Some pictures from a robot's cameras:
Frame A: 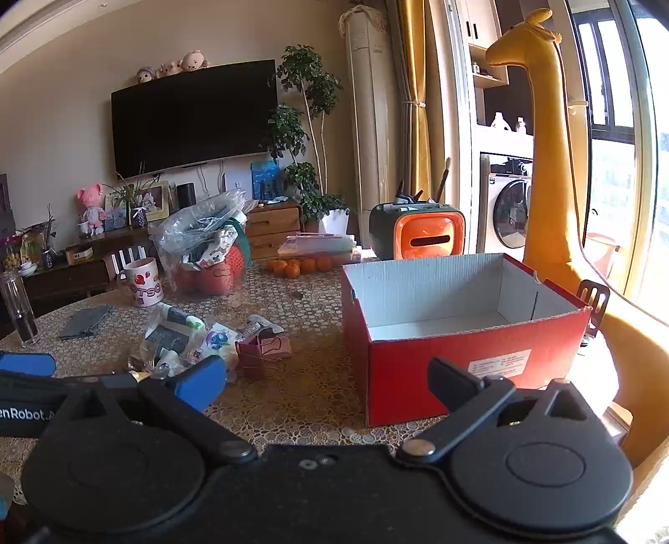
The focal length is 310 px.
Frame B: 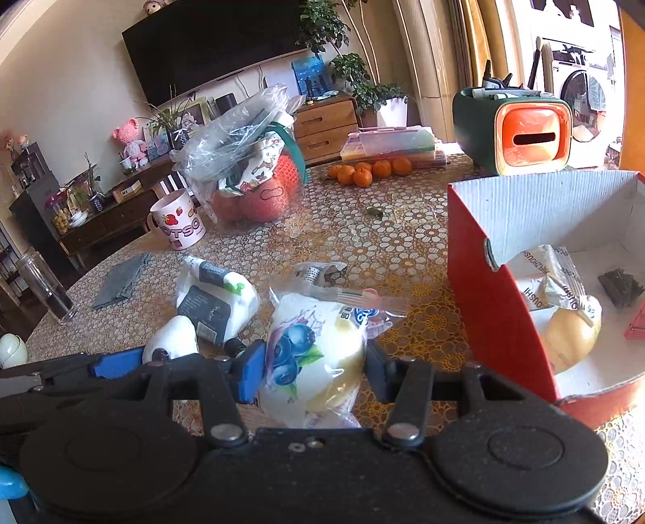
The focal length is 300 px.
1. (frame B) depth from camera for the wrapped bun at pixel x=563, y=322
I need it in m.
About 0.173 metres.
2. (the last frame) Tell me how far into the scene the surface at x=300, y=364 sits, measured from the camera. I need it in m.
The camera is 0.123 metres from the surface at x=300, y=364.
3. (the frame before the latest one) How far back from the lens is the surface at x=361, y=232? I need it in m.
Approximately 2.077 metres.
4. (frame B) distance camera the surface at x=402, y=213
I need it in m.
About 0.424 metres from the camera.
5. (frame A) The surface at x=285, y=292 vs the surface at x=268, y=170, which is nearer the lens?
It's the surface at x=285, y=292.
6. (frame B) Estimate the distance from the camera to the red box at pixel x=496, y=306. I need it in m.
I'd say 0.167 metres.
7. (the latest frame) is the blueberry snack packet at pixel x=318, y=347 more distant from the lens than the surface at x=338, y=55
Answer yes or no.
No
